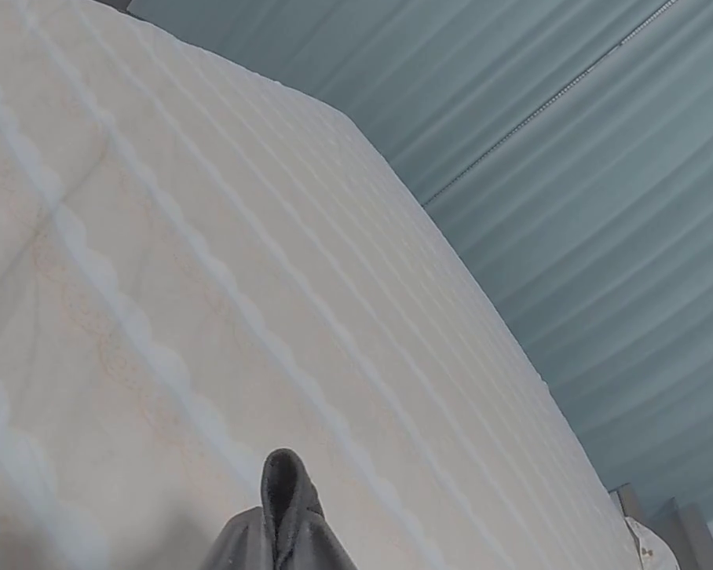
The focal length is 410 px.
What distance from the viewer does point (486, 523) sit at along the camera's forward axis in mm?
324

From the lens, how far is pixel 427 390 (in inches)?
15.02

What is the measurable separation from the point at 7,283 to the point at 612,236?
1456 millimetres

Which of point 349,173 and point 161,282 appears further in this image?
point 349,173

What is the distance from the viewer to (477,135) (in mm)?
1278

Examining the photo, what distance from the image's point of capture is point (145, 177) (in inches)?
9.19

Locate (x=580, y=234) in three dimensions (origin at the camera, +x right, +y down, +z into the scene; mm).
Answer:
(715, -163, 1244)

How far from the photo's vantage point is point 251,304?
0.244m

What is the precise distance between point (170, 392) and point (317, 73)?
147.6cm

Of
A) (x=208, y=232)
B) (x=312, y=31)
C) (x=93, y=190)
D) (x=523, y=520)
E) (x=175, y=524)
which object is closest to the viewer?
(x=175, y=524)

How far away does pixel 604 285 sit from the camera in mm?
1250

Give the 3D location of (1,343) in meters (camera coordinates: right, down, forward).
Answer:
(-0.124, 0.020, 0.108)

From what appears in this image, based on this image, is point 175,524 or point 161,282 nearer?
point 175,524

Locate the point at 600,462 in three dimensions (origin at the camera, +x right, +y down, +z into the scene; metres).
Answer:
(0.926, 0.630, 1.351)

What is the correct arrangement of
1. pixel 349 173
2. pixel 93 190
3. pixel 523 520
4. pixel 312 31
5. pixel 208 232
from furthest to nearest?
pixel 312 31
pixel 349 173
pixel 523 520
pixel 208 232
pixel 93 190

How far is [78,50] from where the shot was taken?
0.848 feet

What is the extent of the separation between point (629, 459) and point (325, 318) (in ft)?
5.160

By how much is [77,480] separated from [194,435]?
55 mm

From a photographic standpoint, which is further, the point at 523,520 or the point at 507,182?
the point at 507,182

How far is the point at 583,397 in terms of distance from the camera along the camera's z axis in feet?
4.380

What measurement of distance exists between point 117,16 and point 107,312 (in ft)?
1.363

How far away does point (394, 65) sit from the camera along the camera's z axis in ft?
4.278

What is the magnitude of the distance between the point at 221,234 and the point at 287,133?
33.5 centimetres
